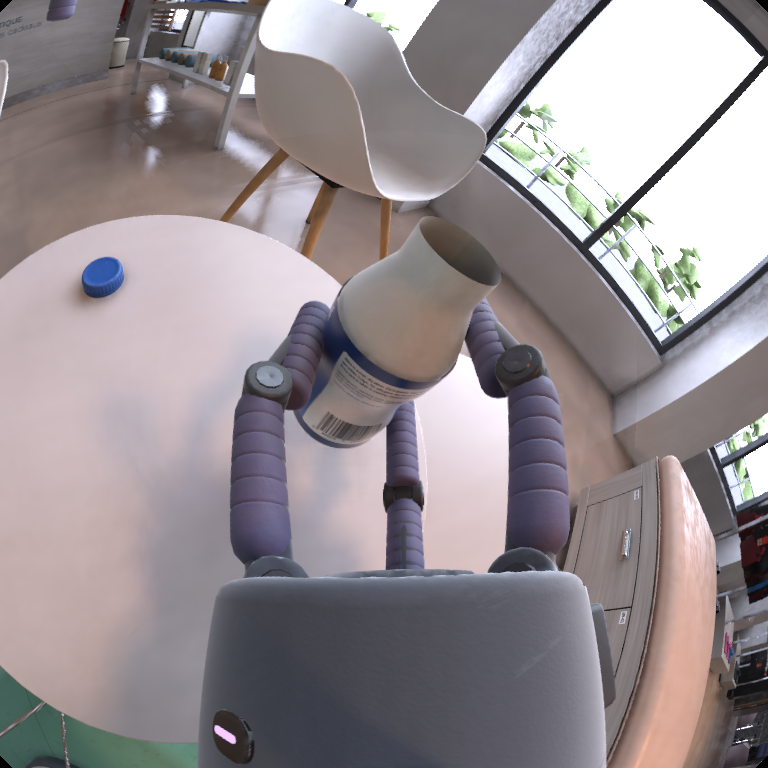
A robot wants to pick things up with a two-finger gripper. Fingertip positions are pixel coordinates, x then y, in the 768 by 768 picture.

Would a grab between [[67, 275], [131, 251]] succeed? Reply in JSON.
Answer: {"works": false, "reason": "slips"}

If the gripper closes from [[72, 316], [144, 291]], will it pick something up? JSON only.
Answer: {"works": false, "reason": "misses"}

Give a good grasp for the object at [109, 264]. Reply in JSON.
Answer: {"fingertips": [[69, 293], [137, 268]]}

